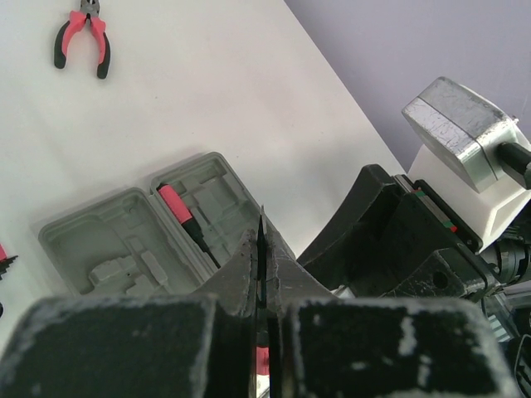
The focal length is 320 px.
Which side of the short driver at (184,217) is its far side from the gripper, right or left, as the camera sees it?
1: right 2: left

2

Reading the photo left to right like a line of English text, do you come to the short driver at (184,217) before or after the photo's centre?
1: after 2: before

2

